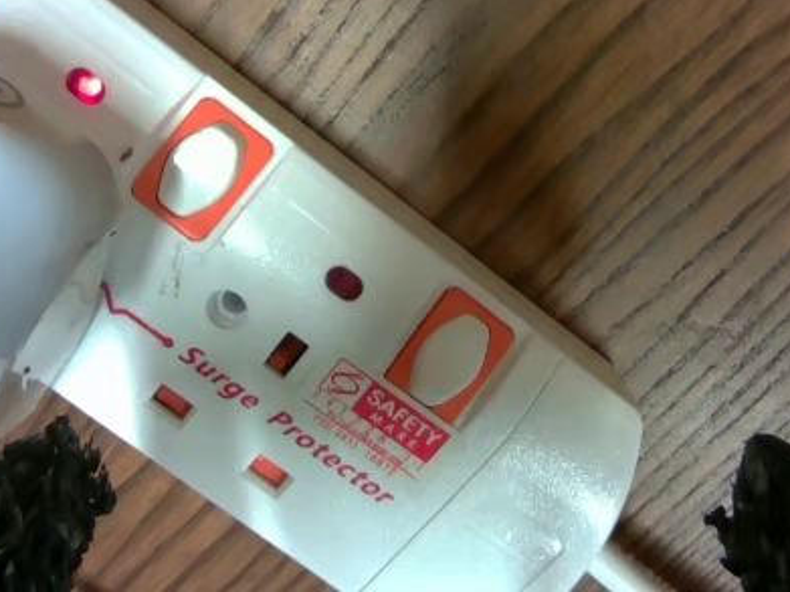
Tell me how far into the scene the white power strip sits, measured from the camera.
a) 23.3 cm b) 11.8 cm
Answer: b)
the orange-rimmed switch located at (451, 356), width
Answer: 1.6 cm
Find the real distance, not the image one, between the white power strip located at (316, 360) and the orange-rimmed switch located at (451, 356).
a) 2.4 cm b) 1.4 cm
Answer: a)
